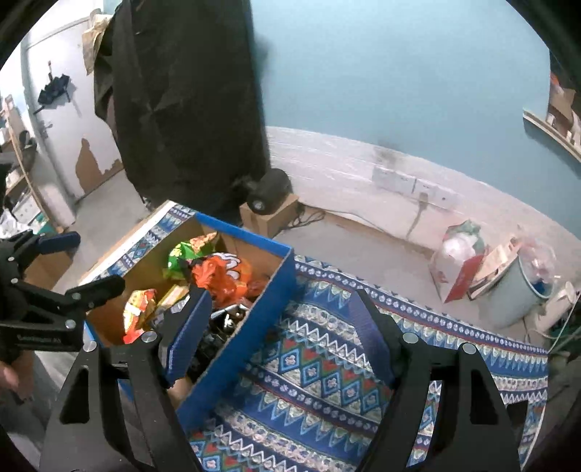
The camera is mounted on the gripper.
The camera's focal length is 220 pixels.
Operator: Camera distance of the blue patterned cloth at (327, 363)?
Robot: 11.5 in
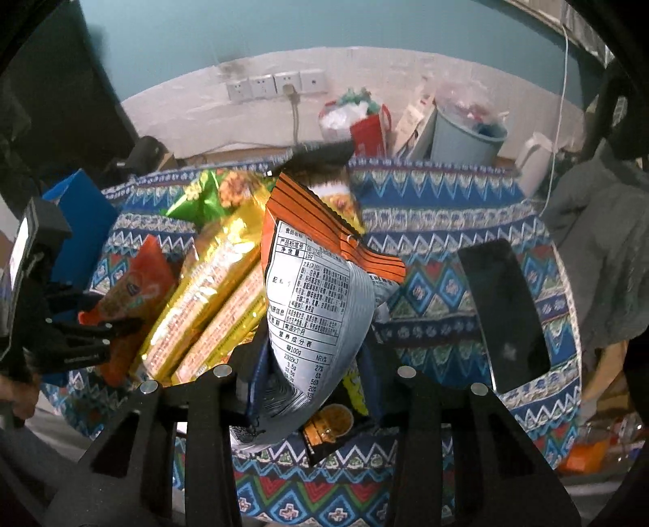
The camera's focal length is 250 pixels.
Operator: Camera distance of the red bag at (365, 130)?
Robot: 23.6 in
